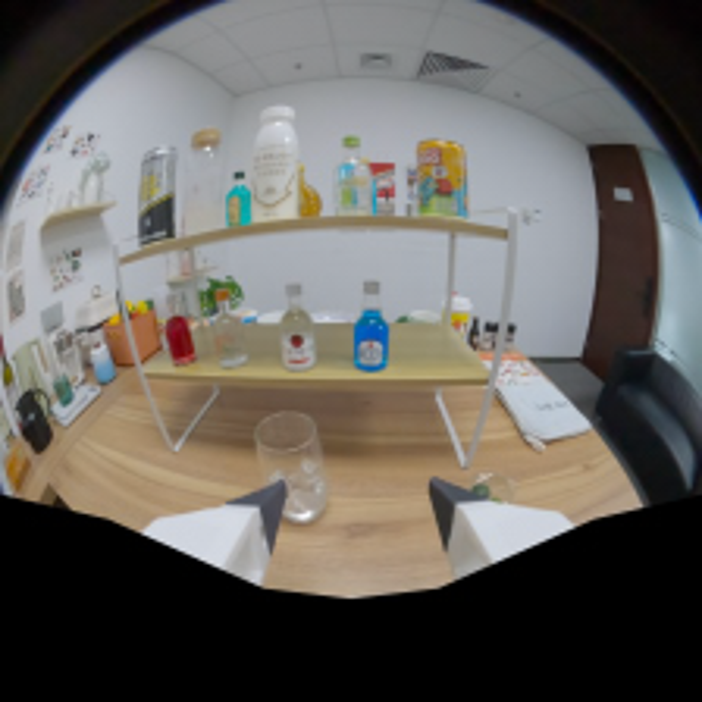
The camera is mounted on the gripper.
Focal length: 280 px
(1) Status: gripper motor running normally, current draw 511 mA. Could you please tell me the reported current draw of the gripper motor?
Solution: It is 511 mA.
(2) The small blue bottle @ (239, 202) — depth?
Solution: around 33.5 cm
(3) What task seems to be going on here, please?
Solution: It looks like a drink is being prepared.
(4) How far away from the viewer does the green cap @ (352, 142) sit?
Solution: around 22.4 cm
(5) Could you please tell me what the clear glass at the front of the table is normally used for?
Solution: It is normally used for holding drinks.
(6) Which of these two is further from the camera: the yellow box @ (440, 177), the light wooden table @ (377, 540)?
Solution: the light wooden table
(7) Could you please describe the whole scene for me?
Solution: A wooden table in a white-walled room holds a two-tier rack lined with bottles, cans and other containers. A clear glass stands in front of the rack, near the two gripper fingers at the bottom of the view. A dark door and a black seat are visible on the right.
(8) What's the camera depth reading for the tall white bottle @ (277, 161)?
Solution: around 22.0 cm
